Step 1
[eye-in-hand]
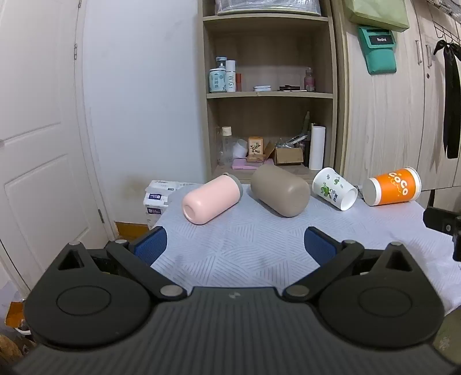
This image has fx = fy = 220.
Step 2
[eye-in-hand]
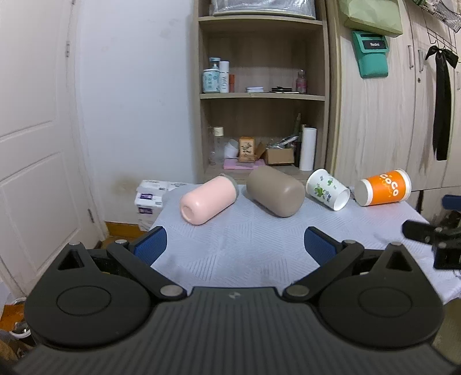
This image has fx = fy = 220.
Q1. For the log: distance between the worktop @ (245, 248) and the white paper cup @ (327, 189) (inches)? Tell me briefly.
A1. 8.5 inches

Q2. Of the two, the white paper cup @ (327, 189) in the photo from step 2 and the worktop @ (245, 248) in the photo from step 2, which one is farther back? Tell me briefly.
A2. Farther: the white paper cup

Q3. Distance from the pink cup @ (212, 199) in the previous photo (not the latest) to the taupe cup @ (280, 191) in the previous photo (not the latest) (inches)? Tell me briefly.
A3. Around 4.8 inches, point to point.

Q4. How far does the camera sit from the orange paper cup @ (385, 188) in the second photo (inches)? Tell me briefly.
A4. 15.7 inches or so.

